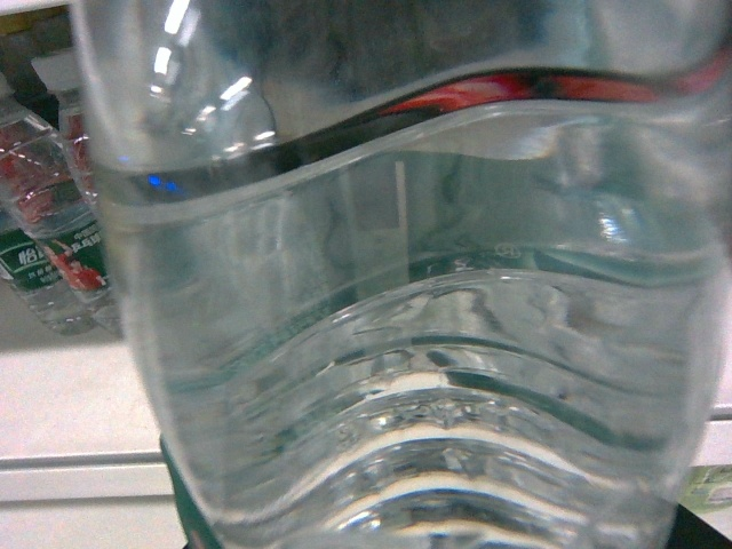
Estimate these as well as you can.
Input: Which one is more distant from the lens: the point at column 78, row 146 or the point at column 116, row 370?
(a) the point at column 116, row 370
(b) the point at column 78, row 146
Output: (a) the point at column 116, row 370
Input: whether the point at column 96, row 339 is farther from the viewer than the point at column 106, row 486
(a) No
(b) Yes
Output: (b) Yes
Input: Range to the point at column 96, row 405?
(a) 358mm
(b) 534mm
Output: (a) 358mm
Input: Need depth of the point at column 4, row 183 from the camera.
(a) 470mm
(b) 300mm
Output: (b) 300mm
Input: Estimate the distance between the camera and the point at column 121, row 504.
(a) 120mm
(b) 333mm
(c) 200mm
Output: (b) 333mm
